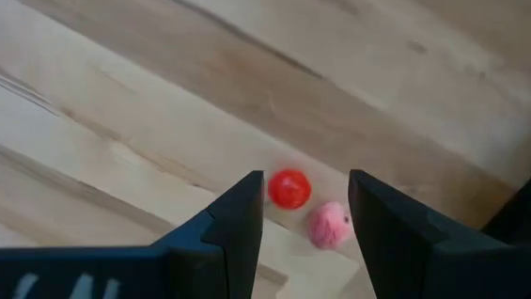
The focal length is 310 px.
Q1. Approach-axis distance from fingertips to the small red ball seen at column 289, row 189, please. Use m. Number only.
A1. 0.062

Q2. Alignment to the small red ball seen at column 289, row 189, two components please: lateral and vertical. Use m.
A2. left: 0.005, down: 0.040

